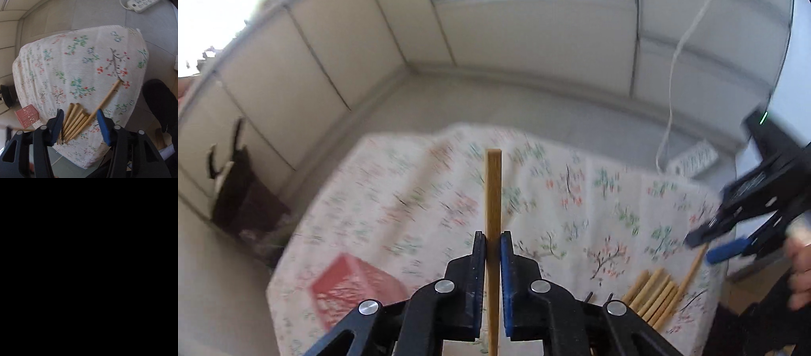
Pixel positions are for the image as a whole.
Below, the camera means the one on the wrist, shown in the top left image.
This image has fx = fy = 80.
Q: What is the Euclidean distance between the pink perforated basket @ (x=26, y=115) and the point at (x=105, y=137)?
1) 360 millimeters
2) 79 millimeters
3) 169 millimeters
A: 1
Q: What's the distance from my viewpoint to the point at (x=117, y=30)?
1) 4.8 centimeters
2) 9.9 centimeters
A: 2
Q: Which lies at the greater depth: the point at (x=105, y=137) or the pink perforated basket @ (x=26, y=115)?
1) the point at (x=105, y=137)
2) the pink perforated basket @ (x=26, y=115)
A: 2
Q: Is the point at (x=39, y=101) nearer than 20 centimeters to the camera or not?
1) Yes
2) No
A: 2
